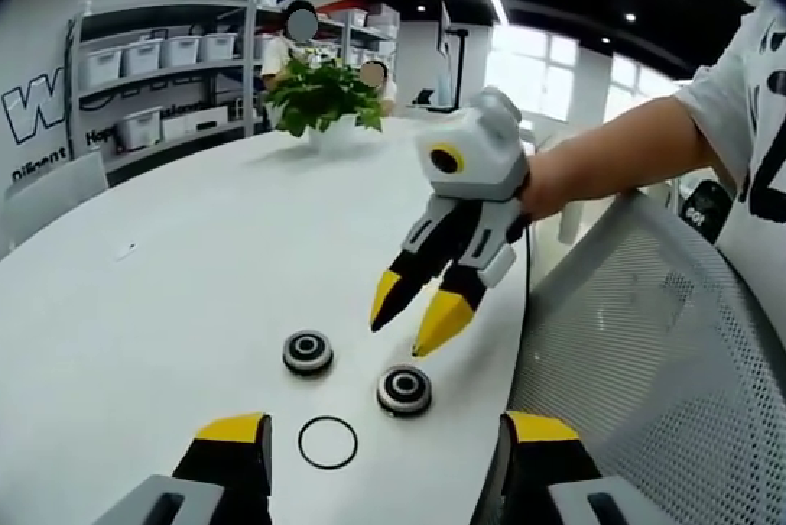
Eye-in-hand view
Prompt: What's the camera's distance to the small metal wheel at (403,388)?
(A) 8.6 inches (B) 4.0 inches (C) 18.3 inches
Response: A

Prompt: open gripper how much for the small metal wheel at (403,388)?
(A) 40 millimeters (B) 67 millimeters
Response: A

